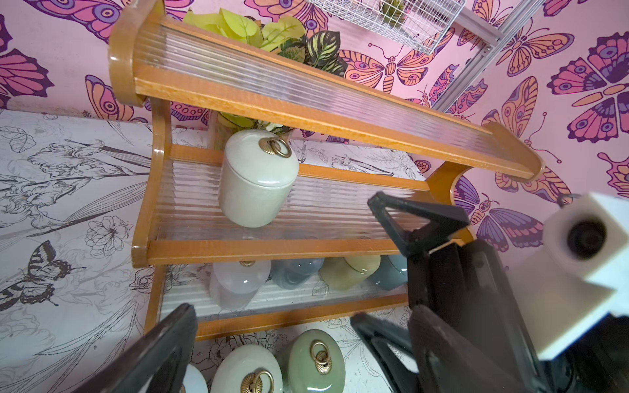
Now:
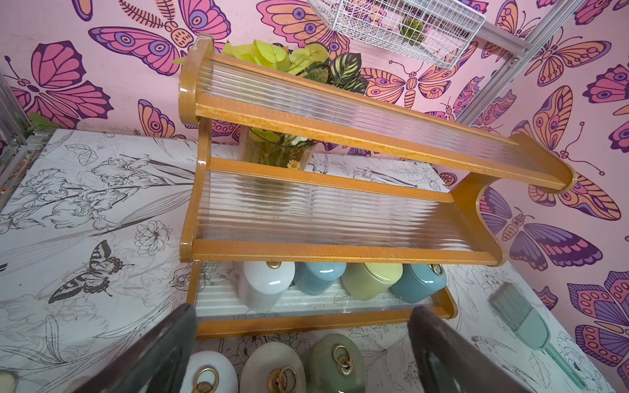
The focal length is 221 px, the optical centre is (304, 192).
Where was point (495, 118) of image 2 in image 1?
[467, 107]
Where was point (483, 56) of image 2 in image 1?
[459, 43]
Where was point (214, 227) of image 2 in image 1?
[181, 225]
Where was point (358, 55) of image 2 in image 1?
[336, 34]
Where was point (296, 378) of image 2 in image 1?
[272, 381]
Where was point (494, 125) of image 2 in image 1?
[466, 114]
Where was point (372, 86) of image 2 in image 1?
[351, 70]
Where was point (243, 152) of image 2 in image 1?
[212, 138]
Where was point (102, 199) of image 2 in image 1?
[43, 192]
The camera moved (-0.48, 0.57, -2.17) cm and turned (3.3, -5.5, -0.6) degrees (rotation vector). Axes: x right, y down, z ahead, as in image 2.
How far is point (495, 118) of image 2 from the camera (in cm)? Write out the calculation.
Same point in image 1: (467, 107)
Lens distortion: small
Without the rotation = (467, 107) rotated by (-3.3, 5.5, 0.6) degrees = (499, 117)
Shift in x = 499 - 495 = 4 px, too small to triangulate
Estimated depth ~ 72.4 cm
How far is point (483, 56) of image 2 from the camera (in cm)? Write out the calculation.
Same point in image 1: (459, 43)
Lens distortion: small, but non-square pixels can throw off triangulation
Estimated depth ~ 64.3 cm
